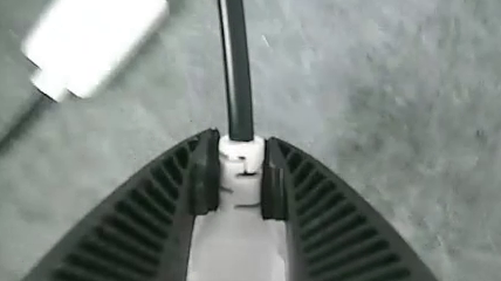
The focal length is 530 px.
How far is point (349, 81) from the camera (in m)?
0.226
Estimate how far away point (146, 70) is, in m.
0.215
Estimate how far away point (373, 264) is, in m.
0.089
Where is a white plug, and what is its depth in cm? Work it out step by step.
Position in the image: (109, 7)
Opposite edges: (53, 1), (123, 61)
Span in pixels = √((123 − 53)² + (61 − 1)²) = 92 px
True span ≈ 3.3 cm
Depth = focal length × true span / span in pixels = 530 × 3.3 / 92 = 19.0 cm
